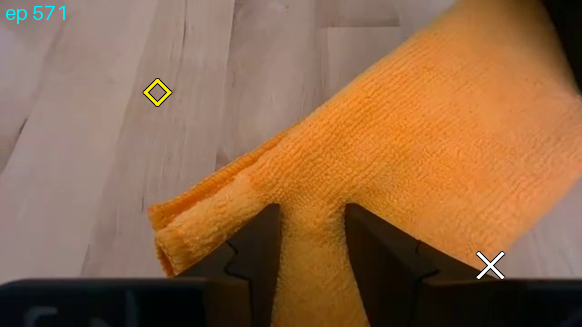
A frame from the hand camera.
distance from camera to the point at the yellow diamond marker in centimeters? 13.6 cm
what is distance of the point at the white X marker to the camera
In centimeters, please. 10.7 cm
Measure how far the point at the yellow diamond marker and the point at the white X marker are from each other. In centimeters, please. 15.5 cm
